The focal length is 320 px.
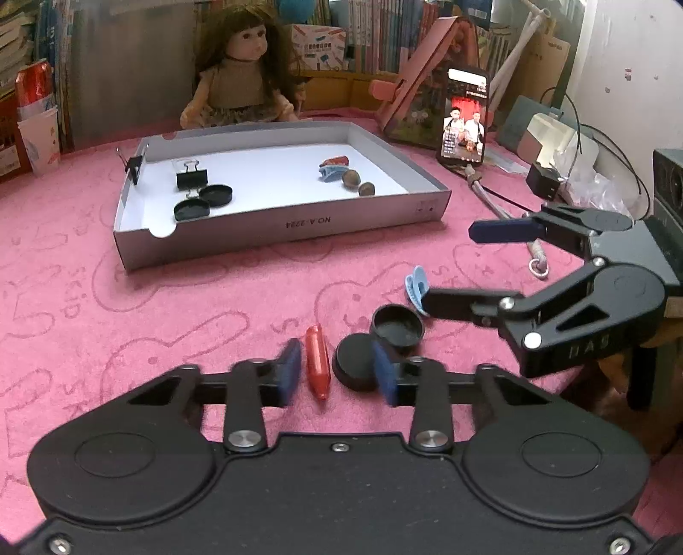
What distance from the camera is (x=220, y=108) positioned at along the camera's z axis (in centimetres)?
44.6

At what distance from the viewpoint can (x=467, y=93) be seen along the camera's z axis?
422mm

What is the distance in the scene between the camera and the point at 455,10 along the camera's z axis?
0.560 m

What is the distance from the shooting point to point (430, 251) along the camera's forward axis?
280mm

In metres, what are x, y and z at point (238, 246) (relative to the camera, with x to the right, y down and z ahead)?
(-0.078, -0.017, 0.235)

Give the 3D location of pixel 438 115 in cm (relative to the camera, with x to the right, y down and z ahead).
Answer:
(16.8, -26.3, 48.3)

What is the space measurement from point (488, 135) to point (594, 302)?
2.364 ft

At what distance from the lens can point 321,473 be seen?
0.166 ft

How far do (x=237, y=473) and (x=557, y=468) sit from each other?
62 millimetres

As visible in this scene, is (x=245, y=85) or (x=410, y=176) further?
(x=245, y=85)

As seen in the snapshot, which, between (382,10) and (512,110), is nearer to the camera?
(382,10)

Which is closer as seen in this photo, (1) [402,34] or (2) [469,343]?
(2) [469,343]

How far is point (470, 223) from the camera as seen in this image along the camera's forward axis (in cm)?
33.2

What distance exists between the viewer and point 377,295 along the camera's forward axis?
0.748 ft

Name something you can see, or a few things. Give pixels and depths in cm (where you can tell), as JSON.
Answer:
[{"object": "flat cap", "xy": [354, 363], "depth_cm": 16.9}, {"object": "open cap", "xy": [397, 327], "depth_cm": 20.0}, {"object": "tray", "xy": [282, 231], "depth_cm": 24.4}, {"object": "red clip", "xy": [318, 367], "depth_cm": 16.3}, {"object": "blue clip", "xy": [416, 286]}]

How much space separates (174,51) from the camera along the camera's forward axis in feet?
1.302

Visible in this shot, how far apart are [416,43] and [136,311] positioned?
31.71 inches

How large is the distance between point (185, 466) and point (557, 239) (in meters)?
0.236
